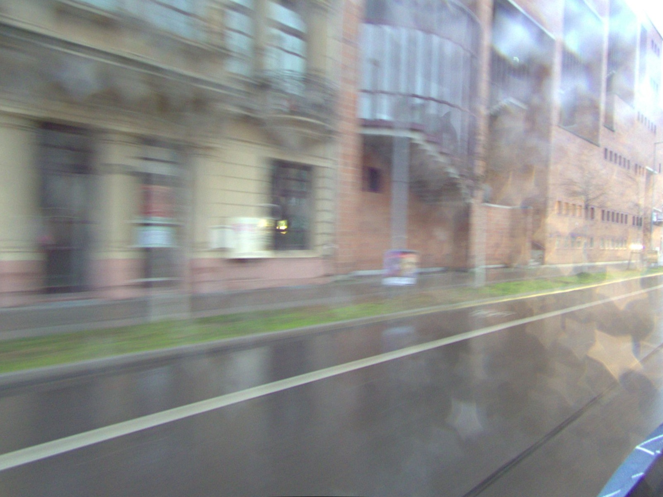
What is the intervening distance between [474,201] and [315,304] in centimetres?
1212

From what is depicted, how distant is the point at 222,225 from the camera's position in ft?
33.4

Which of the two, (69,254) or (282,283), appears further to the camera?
(282,283)

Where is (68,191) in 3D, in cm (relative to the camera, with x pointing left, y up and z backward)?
(552, 115, -845)

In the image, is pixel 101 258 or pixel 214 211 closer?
pixel 101 258

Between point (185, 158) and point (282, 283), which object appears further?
point (282, 283)

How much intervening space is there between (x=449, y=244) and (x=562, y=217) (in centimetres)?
1069

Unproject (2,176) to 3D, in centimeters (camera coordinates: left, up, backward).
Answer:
(593, 125, -723)

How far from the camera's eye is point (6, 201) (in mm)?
7257

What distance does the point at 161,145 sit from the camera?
31.8ft

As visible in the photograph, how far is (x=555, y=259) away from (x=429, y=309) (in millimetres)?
19060

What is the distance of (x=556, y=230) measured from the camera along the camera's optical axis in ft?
81.5

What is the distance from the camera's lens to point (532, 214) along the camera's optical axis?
82.0ft

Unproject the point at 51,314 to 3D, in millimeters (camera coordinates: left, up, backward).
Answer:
(4813, -1092, -6945)

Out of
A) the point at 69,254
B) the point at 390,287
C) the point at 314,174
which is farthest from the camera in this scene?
the point at 314,174

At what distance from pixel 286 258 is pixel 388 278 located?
3.01 m

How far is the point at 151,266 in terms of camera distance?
9.66m

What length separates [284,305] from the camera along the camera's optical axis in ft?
28.4

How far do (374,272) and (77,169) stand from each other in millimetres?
10546

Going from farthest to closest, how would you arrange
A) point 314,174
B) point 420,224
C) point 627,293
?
point 420,224 → point 627,293 → point 314,174

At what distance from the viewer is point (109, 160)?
8525mm

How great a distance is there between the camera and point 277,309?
8.32 meters

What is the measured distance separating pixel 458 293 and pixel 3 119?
36.4 ft
